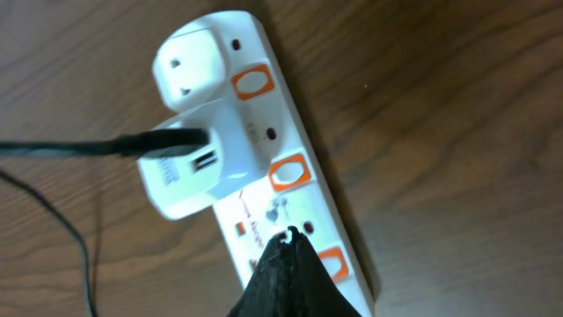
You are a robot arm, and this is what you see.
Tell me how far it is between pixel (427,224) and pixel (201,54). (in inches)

6.3 in

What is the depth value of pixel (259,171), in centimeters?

13.5 cm

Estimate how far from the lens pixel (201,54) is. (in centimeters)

16.5 cm

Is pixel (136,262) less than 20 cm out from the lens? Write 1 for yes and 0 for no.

0

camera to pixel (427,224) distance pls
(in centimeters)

15.6 cm

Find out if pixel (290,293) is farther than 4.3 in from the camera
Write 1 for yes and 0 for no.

0

